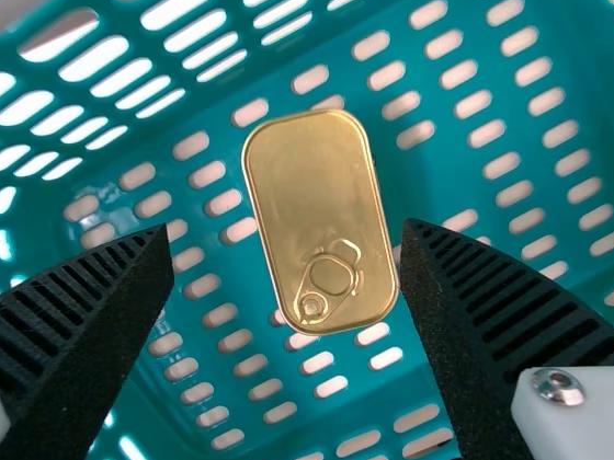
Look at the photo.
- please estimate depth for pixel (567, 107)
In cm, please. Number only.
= 22.7
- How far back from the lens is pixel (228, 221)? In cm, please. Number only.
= 24.0
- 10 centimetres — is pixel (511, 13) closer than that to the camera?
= No.
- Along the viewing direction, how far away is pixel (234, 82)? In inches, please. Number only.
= 8.6
